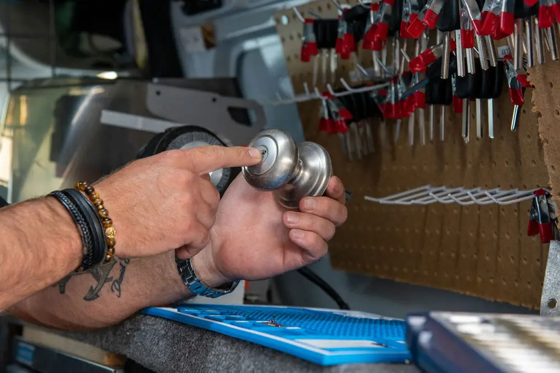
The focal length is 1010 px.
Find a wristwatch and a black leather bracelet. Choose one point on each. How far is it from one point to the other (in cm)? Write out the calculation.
Wristwatch: at (199, 283), depth ≈ 112.3 cm
Black leather bracelet: at (91, 224), depth ≈ 87.3 cm
Gap across the image ≈ 10.5 cm
Depth gap = 112.3 - 87.3 = 25.0 cm
Total distance = √(gap across the image² + depth gap²) = √(10.5² + 25.0²) = 27.1 cm
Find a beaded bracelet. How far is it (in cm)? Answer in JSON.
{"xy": [101, 215], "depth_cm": 87.9}
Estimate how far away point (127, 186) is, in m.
0.900
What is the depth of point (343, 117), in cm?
133.4
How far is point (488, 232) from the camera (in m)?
1.211
